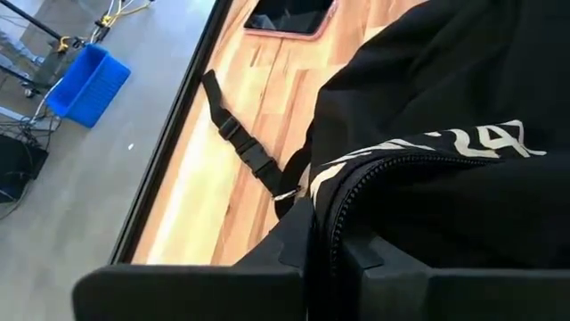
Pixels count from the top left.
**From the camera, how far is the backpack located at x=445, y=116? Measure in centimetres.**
24.9 centimetres

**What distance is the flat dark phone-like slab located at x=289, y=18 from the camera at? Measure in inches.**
17.8 inches

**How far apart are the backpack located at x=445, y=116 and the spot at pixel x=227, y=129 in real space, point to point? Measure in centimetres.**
28.3 centimetres

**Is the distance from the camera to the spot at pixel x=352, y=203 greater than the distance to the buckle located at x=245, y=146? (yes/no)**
No

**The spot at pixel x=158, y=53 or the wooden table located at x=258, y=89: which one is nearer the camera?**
The wooden table located at x=258, y=89

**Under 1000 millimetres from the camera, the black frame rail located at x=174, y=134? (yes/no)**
Yes

